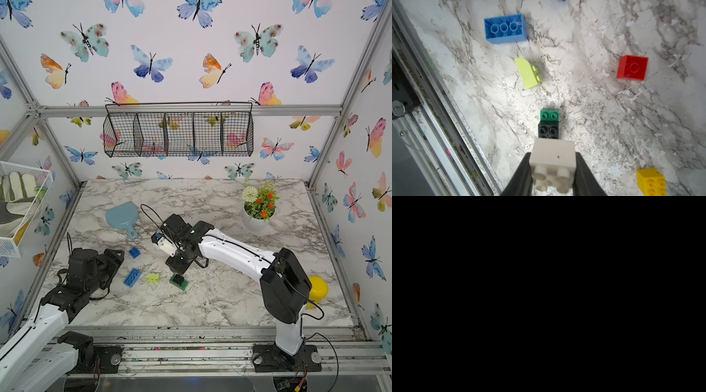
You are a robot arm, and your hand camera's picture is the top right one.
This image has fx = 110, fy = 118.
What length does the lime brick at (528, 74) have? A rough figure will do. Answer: Around 4 cm.
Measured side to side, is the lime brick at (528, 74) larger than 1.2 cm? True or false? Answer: True.
